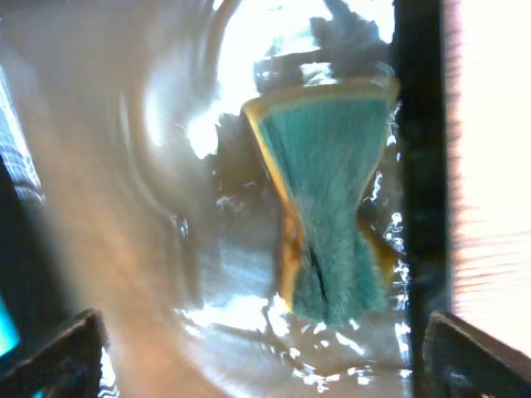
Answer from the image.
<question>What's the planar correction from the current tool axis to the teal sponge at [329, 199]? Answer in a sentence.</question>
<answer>Aligning the claw with the teal sponge at [329, 199] in the end effector's frame takes 2.6 centimetres right and 1.0 centimetres up.</answer>
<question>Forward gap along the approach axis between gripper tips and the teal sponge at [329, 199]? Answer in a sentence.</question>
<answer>Projected onto the approach axis, the distance from the fingertips to the teal sponge at [329, 199] comes to 6.0 centimetres.</answer>
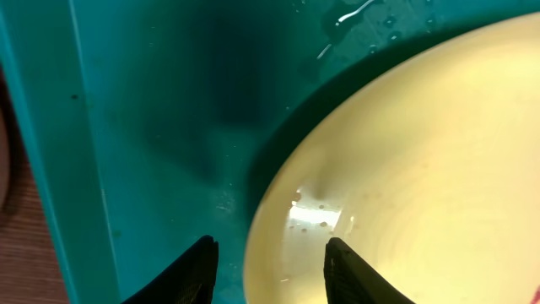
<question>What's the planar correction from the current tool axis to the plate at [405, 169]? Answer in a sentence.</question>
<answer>Aligning the claw with the plate at [405, 169] in the end effector's frame takes 5.3 centimetres right and 1.9 centimetres up.</answer>
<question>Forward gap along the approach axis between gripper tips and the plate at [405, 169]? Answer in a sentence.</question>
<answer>Projected onto the approach axis, the distance from the fingertips to the plate at [405, 169] comes to 2.3 centimetres.</answer>
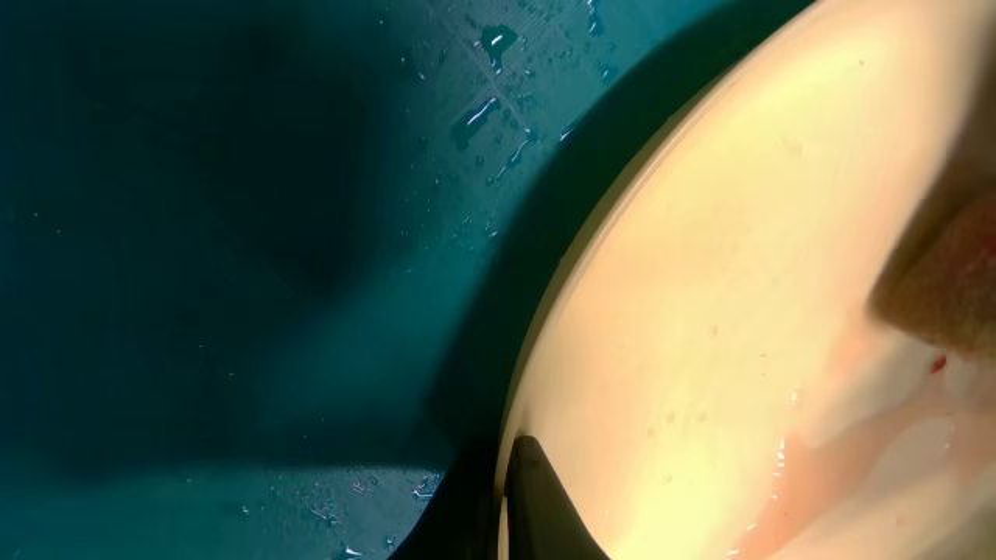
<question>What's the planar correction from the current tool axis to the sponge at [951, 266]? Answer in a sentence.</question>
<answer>Aligning the claw with the sponge at [951, 266] in the end effector's frame takes 10.1 centimetres right and 2.6 centimetres up.</answer>
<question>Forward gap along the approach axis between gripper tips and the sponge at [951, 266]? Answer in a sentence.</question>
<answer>Projected onto the approach axis, the distance from the fingertips to the sponge at [951, 266] comes to 3.1 centimetres.</answer>
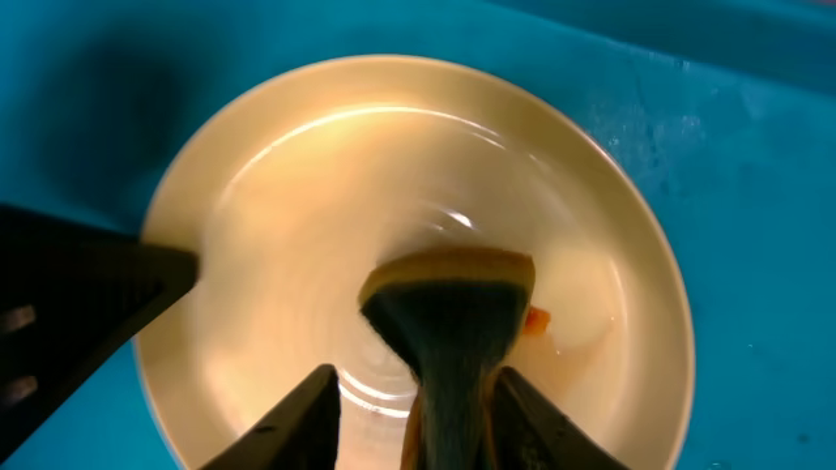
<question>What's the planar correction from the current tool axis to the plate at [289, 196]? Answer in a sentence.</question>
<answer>Aligning the claw with the plate at [289, 196] in the end effector's frame takes 4.5 centimetres left and 2.0 centimetres up.</answer>
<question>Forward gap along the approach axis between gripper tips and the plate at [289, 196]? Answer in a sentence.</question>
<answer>Projected onto the approach axis, the distance from the fingertips to the plate at [289, 196] comes to 7.2 centimetres.</answer>
